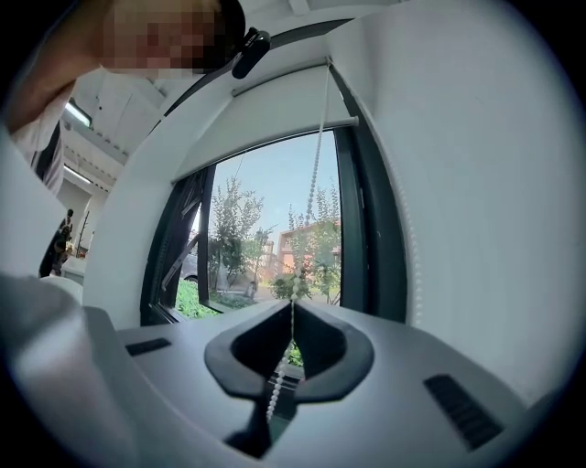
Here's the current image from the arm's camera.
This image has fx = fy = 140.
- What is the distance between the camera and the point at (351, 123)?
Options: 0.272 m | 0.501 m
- 0.272 m
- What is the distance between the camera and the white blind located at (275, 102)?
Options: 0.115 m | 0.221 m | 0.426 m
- 0.426 m
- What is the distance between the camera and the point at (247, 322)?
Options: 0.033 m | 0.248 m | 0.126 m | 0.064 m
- 0.064 m
